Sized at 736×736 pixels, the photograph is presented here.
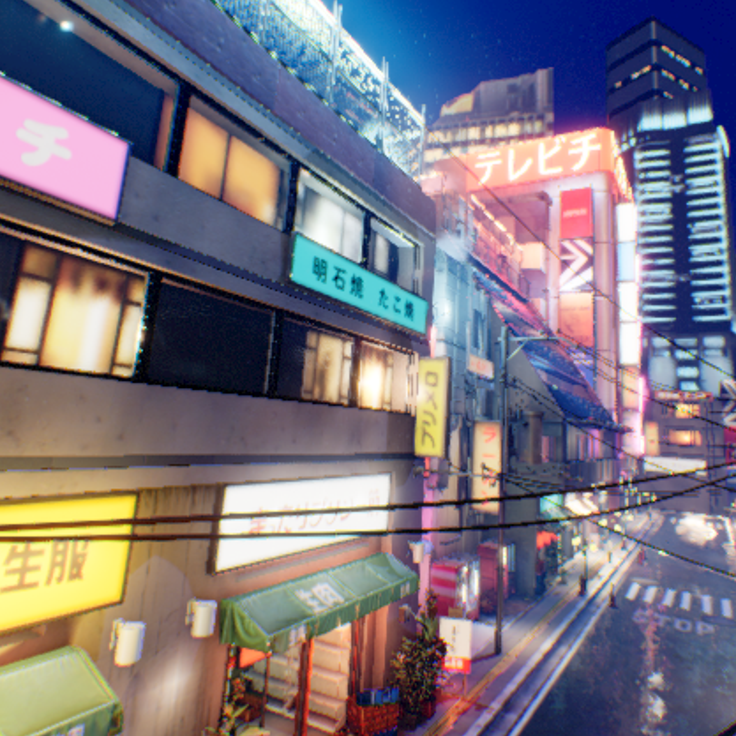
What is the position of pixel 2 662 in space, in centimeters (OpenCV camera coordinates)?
(-400, 319, 684)

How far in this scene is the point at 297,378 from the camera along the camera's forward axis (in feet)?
38.5

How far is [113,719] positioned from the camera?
6900 millimetres

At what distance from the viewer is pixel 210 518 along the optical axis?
11.7 feet

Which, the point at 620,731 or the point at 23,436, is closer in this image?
the point at 23,436

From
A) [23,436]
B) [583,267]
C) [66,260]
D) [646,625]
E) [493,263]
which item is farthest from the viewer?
[583,267]

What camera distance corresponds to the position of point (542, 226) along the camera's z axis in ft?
156

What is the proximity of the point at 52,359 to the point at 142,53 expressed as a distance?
4.40m

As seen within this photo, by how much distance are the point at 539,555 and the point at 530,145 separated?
36696 mm

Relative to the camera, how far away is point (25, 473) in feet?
21.7

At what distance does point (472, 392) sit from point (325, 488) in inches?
459

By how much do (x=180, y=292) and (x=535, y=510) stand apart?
20.1 meters

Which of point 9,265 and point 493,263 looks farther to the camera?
point 493,263

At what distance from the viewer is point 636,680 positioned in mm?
16952

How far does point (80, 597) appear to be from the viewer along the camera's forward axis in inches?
291

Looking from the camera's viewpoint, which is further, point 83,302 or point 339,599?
point 339,599

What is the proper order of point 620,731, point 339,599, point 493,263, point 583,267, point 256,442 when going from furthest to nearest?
point 583,267 → point 493,263 → point 620,731 → point 339,599 → point 256,442

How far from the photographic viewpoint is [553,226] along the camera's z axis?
47.2m

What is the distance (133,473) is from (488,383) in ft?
59.2

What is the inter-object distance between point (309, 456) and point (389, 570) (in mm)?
3809

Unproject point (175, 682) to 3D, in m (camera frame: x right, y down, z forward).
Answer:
(-2.75, 4.48, 8.90)

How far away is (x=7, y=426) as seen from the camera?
6438 mm

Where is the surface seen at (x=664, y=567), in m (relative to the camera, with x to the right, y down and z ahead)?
(16.68, 10.98, 32.33)
